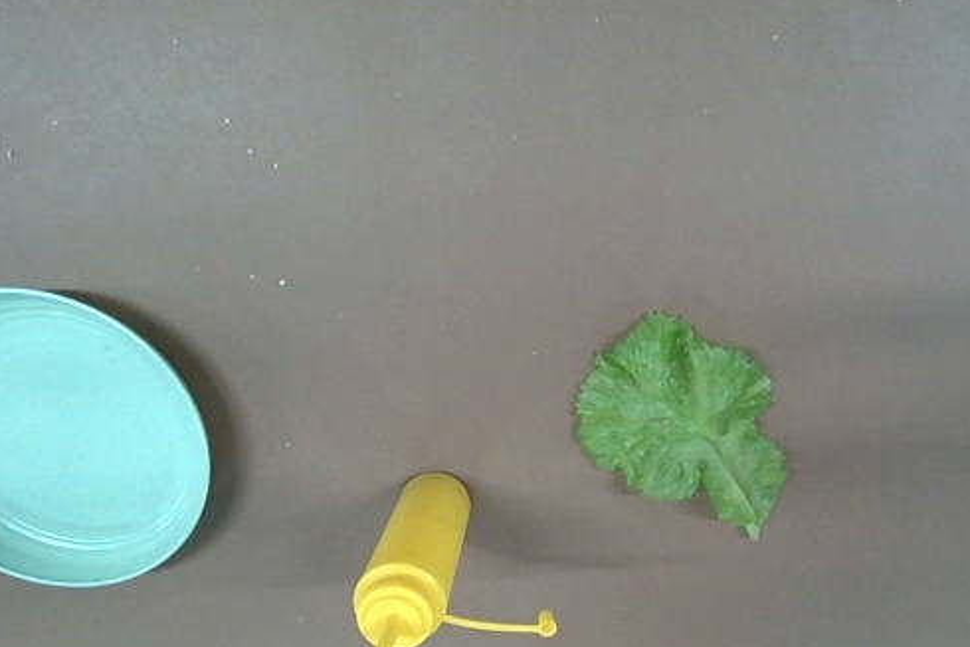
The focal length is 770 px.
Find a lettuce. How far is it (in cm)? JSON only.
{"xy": [683, 416], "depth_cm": 49.6}
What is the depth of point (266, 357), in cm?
48.9
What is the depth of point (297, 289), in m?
0.475
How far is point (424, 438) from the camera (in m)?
0.510
